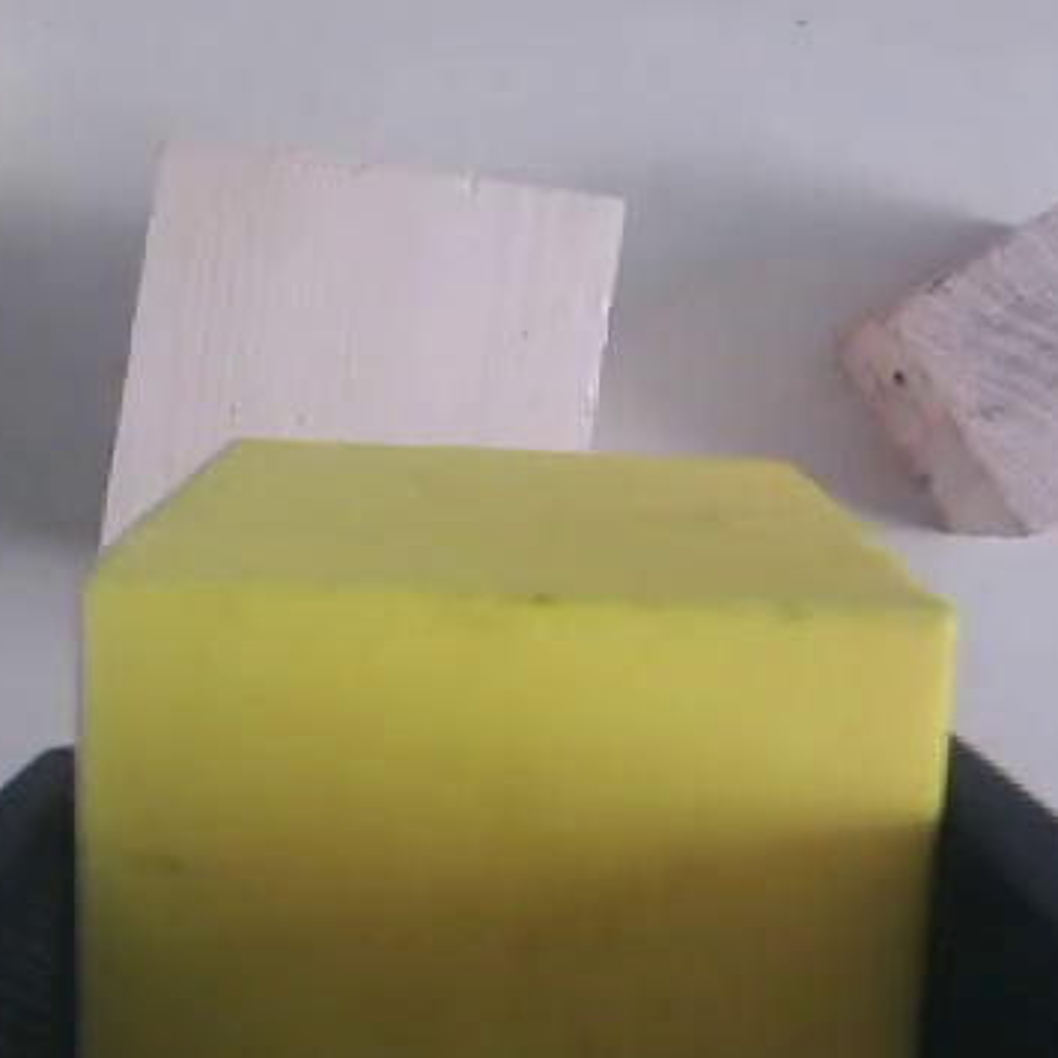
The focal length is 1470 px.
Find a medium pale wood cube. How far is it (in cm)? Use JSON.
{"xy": [1047, 371], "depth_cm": 26.9}
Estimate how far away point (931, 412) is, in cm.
28.2
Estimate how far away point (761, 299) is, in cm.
32.3
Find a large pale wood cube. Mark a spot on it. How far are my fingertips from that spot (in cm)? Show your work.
Where the fingertips would meet: at (493, 855), depth ≈ 12.0 cm
Large pale wood cube: at (323, 296), depth ≈ 24.5 cm
Forward = object depth − fingertip depth = 24.5 − 12.0 = 12.5 cm
Right of the fingertips ≈ -2.7 cm
Down from the fingertips ≈ -5.8 cm
Total distance = √(forward² + right² + down²) = √(12.5² + (-2.7)² + (-5.8)²) = 14.0 cm
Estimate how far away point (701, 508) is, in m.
0.123
